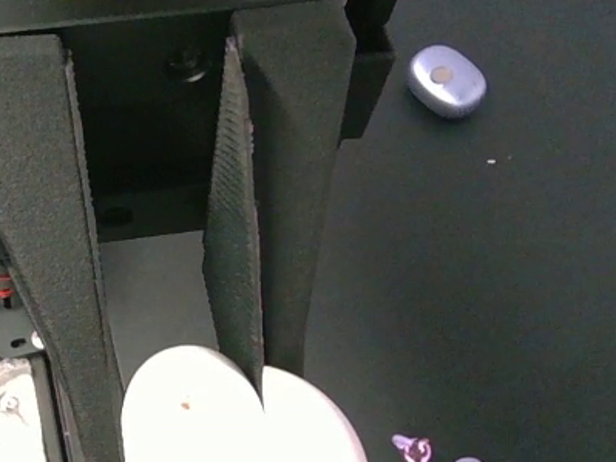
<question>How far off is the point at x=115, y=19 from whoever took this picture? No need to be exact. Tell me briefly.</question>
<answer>The depth is 101 millimeters.</answer>
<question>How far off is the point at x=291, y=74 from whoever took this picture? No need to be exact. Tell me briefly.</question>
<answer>The depth is 109 millimeters.</answer>
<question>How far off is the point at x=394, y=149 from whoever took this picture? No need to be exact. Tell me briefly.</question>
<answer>The depth is 543 millimeters.</answer>
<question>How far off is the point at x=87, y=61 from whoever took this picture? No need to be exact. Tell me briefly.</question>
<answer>The depth is 106 millimeters.</answer>
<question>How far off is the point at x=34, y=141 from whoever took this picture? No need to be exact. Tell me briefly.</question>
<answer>The depth is 94 millimeters.</answer>
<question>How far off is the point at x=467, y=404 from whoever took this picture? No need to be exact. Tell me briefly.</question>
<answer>The depth is 450 millimeters.</answer>
